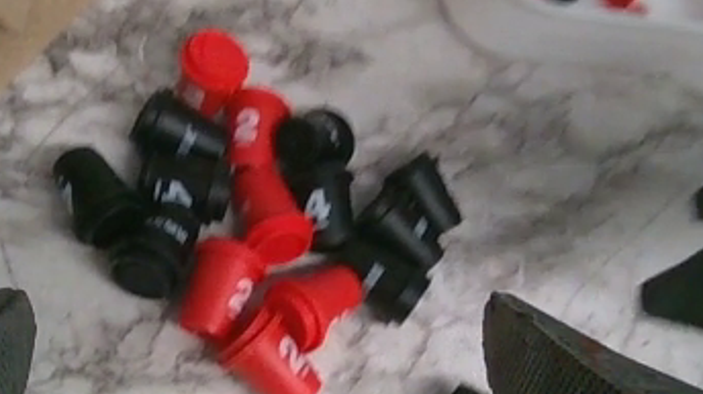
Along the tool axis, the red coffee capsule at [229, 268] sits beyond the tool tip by 12.9 centimetres.
